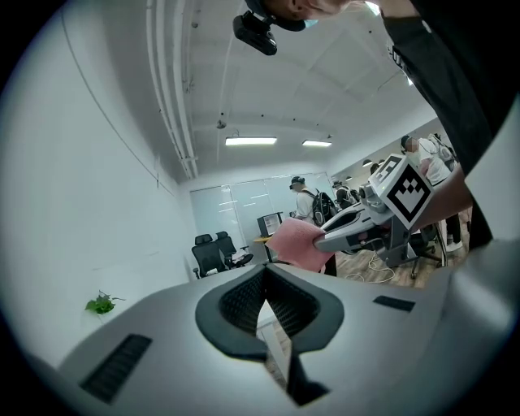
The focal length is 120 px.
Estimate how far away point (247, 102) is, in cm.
233.8
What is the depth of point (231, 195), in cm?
330.9
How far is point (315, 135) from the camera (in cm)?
379.4
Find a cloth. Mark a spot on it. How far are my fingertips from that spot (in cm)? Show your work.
Where the fingertips would meet: pixel (270, 262), depth: about 11.0 cm
Cloth: pixel (296, 243), depth: about 21.1 cm
Ahead = object depth - fingertip depth = 21.1 - 11.0 = 10.1 cm
Right of the fingertips: about 5.5 cm
Down from the fingertips: about 1.3 cm
Straight-line distance = sqrt(ahead^2 + right^2 + down^2) = sqrt(10.1^2 + 5.5^2 + 1.3^2) = 11.6 cm
